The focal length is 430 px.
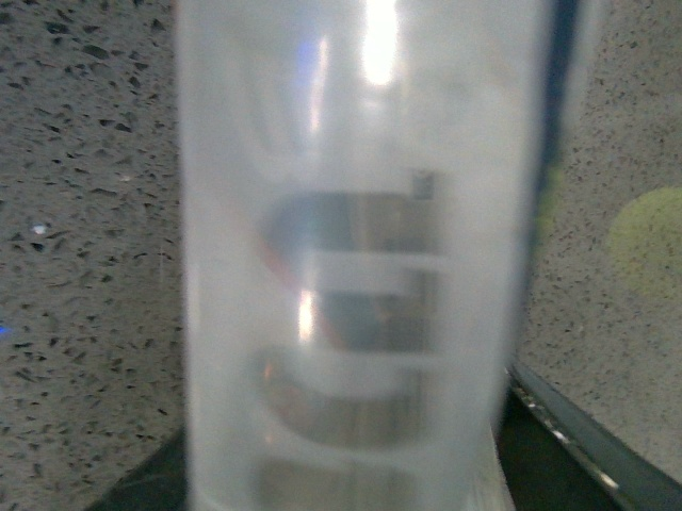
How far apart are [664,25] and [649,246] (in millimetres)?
97

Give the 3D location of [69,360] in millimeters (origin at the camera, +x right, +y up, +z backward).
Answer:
(-61, -23, -95)

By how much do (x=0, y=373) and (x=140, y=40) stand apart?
79 millimetres

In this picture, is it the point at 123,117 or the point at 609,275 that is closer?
the point at 123,117

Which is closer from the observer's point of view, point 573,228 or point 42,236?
point 42,236

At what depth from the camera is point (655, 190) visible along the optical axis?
187 millimetres

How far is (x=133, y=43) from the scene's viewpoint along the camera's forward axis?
94 millimetres

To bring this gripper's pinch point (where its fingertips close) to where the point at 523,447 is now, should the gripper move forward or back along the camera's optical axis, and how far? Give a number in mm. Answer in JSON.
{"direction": "back", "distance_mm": 25}

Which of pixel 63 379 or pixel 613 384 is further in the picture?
pixel 613 384

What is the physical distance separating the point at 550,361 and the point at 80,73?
172mm

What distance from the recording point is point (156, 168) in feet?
0.322

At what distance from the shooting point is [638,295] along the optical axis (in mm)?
184

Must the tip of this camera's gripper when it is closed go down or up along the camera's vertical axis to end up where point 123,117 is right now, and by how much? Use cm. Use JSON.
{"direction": "up", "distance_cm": 5.5}

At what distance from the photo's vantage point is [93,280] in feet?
0.312

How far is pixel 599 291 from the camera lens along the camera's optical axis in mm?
173

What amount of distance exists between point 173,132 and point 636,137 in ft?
0.609

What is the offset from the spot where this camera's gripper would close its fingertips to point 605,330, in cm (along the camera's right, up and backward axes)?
(10.2, -0.7, -7.5)

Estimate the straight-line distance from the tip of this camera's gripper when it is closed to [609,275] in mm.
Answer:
129

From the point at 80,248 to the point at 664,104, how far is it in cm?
23.2

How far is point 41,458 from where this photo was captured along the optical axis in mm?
94

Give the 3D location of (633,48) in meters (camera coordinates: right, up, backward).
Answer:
(0.123, 0.089, -0.177)

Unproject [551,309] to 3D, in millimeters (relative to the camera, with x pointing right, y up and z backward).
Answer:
(80, -19, -161)

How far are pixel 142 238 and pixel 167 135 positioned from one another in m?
0.025

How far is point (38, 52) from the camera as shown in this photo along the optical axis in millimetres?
88

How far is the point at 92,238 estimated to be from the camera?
0.094 m
